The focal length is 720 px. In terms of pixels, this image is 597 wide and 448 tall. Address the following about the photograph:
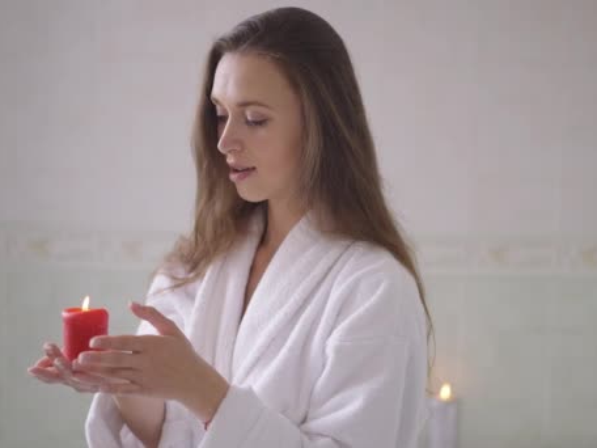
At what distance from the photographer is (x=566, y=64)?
2.20m

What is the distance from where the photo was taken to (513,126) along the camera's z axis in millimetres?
2216

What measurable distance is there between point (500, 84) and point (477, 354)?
85cm

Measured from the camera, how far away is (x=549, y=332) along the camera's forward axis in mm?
2263

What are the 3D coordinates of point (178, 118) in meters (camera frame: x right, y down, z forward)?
(-0.37, -0.33, 2.24)

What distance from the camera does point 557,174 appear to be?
2.23 m

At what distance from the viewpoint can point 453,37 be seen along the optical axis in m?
2.21

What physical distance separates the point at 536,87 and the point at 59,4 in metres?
1.48

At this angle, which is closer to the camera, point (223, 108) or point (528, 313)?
point (223, 108)

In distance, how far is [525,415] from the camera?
2283 mm

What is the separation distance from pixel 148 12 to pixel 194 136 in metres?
1.05

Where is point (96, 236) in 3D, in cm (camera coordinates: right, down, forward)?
(-63, 4, 225)

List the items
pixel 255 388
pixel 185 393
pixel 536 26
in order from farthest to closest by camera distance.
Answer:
pixel 536 26
pixel 255 388
pixel 185 393

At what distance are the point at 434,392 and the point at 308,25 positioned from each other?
1.45m

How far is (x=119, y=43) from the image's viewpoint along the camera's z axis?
7.30ft

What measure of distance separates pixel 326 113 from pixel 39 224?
55.2 inches

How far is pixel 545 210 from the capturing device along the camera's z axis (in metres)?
2.23

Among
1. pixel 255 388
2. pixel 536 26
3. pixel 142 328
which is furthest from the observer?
pixel 536 26

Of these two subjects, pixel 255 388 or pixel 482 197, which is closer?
pixel 255 388

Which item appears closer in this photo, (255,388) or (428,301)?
(255,388)

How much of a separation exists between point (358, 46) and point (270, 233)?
3.46 feet

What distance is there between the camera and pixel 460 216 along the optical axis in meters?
2.24

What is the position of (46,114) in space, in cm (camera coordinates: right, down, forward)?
(-78, -34, 224)
